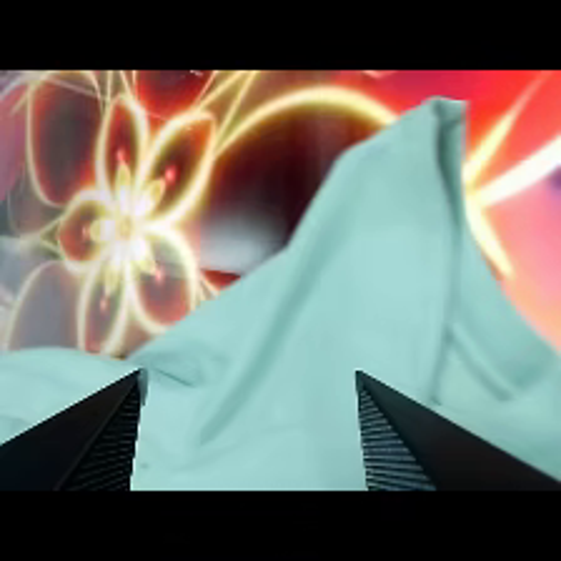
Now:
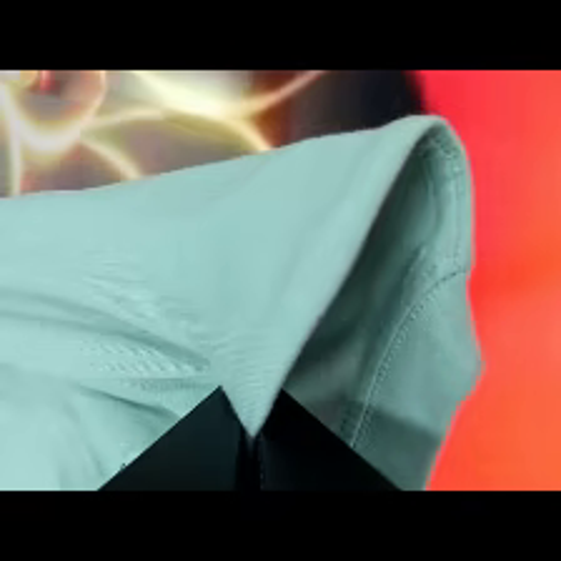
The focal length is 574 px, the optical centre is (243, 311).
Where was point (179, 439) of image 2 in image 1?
on the gripper
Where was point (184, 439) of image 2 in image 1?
on the gripper
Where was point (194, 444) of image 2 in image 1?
on the gripper
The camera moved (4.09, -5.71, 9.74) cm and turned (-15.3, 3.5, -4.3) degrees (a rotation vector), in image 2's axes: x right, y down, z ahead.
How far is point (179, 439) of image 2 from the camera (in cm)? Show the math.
In image 1: it moves with the camera, so can't triangulate
Depth by eye ~ 14.5 cm
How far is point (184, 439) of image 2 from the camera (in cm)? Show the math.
In image 1: it moves with the camera, so can't triangulate
Depth by eye ~ 14.5 cm
